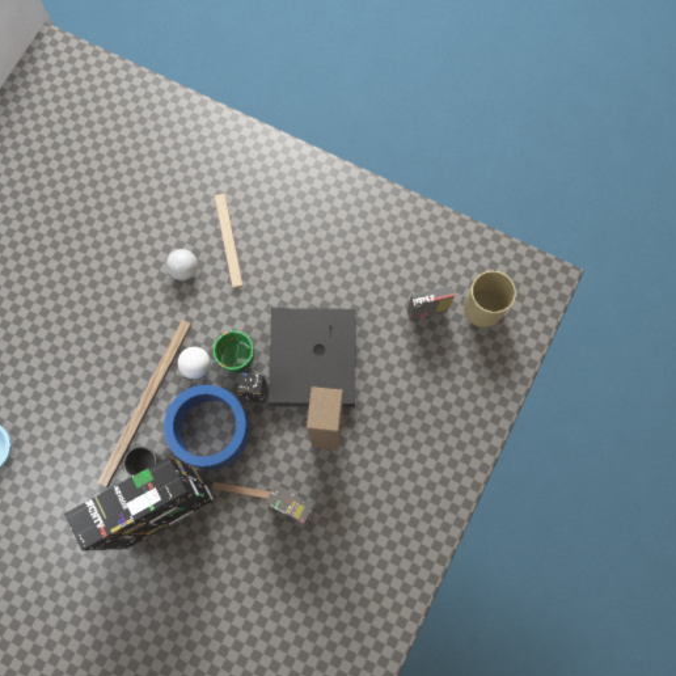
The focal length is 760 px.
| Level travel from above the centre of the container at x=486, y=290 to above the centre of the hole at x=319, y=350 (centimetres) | 22.2 cm |
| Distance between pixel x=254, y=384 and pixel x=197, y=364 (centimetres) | 8.4 cm |
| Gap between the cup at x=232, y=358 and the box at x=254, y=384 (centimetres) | 1.1 cm |
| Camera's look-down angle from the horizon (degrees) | 75° |
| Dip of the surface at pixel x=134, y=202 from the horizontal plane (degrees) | 0° |
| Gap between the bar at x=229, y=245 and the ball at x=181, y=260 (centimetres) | 3.9 cm |
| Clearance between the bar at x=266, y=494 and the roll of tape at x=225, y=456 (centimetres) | 1.5 cm |
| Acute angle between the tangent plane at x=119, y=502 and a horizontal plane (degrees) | 0° |
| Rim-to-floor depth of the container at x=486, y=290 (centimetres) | 6.6 cm |
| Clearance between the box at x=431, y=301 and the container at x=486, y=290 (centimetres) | 2.1 cm |
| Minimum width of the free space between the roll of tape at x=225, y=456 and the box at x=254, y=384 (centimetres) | 0.7 cm |
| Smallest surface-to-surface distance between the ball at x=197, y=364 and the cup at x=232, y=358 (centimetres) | 0.9 cm |
